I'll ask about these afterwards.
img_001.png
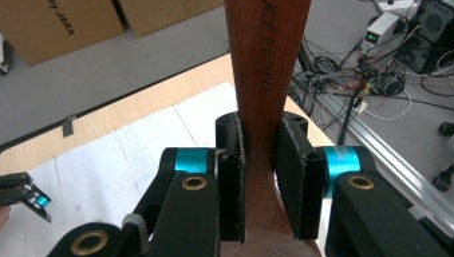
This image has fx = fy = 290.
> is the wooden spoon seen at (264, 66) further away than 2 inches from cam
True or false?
True
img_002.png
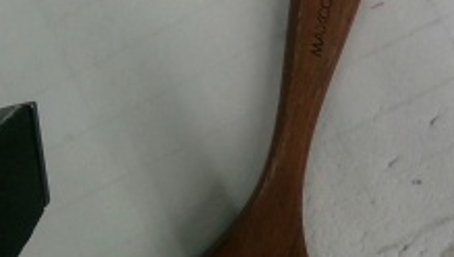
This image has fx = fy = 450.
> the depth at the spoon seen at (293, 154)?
Along the camera's viewing axis, the spoon seen at (293, 154) is 5.5 inches out.
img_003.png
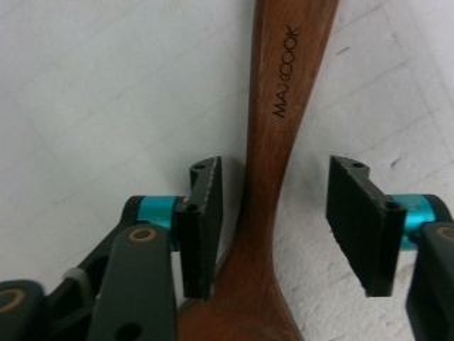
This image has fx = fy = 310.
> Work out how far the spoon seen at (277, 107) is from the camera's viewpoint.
The depth of the spoon seen at (277, 107) is 3.3 inches.
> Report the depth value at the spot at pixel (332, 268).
The spot at pixel (332, 268) lies at roughly 4.4 inches from the camera.
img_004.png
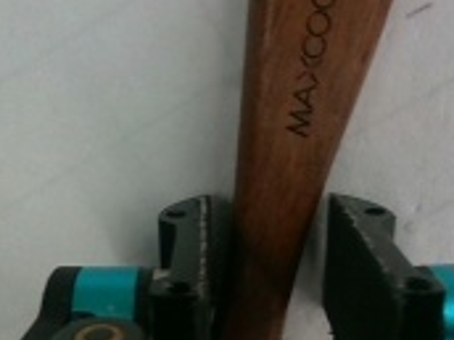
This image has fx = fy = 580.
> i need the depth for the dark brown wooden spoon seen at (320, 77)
The camera is separated from the dark brown wooden spoon seen at (320, 77) by 3.3 inches.
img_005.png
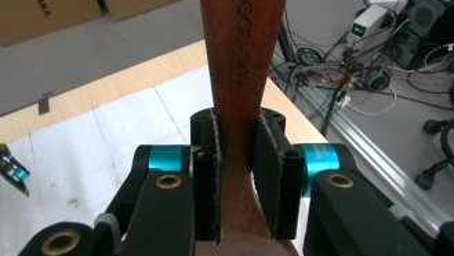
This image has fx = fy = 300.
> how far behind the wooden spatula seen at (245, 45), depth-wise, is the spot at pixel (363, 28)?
The front-to-back separation from the wooden spatula seen at (245, 45) back to the spot at pixel (363, 28) is 54.0 inches.
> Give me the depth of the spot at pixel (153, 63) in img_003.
The camera sees the spot at pixel (153, 63) in img_003 at a depth of 3.9 inches.
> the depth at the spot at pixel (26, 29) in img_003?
Along the camera's viewing axis, the spot at pixel (26, 29) in img_003 is 3.9 inches out.
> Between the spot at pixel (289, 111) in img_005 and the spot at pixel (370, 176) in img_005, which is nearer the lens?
Between the spot at pixel (370, 176) in img_005 and the spot at pixel (289, 111) in img_005, the one that comes first in depth is the spot at pixel (289, 111) in img_005.
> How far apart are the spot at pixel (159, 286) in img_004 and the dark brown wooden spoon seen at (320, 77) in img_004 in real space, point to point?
A string stretched from the spot at pixel (159, 286) in img_004 to the dark brown wooden spoon seen at (320, 77) in img_004 would measure 1.5 inches.
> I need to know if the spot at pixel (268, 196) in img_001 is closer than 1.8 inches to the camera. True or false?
False
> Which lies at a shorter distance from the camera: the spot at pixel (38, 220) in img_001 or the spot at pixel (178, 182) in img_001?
From the camera's viewpoint, the closer of the spot at pixel (38, 220) in img_001 and the spot at pixel (178, 182) in img_001 is the spot at pixel (178, 182) in img_001.
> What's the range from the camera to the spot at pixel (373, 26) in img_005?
The camera sees the spot at pixel (373, 26) in img_005 at a depth of 58.4 inches.
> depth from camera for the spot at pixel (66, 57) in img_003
The spot at pixel (66, 57) in img_003 sits 4.0 inches from the camera.
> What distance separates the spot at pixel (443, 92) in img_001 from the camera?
The range from the camera to the spot at pixel (443, 92) in img_001 is 52.4 inches.
